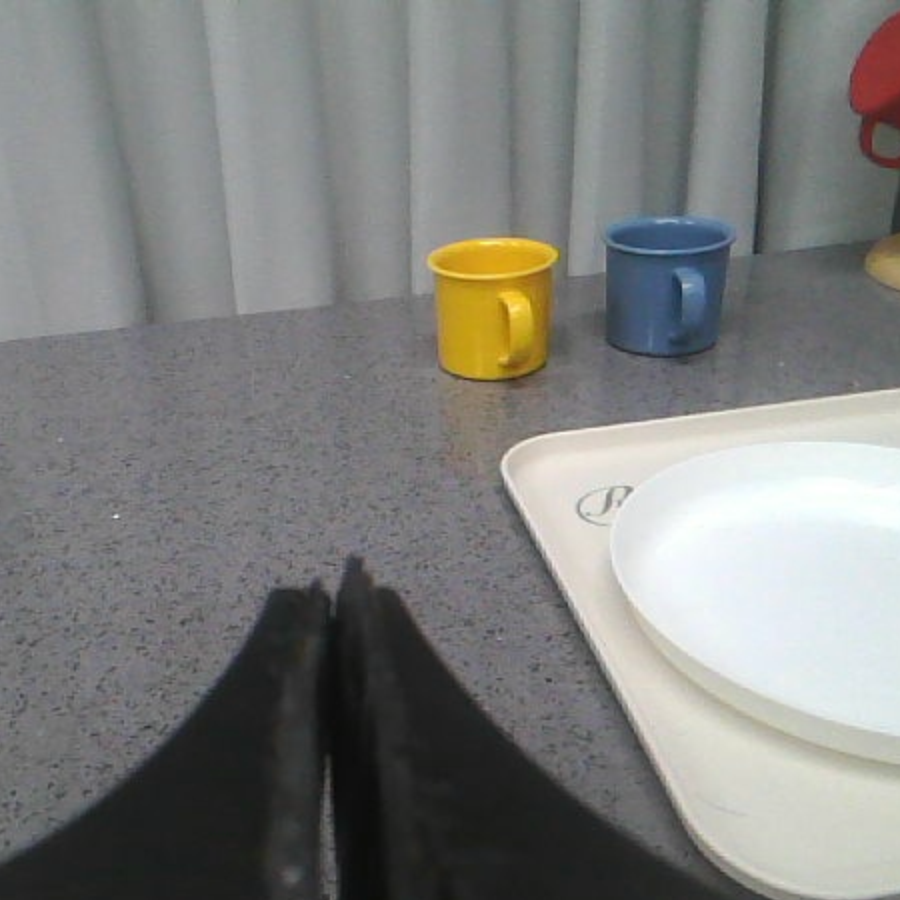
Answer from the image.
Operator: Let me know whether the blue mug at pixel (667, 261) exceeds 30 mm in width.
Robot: yes
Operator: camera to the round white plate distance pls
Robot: approximately 385 mm
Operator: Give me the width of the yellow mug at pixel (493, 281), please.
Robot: approximately 66 mm
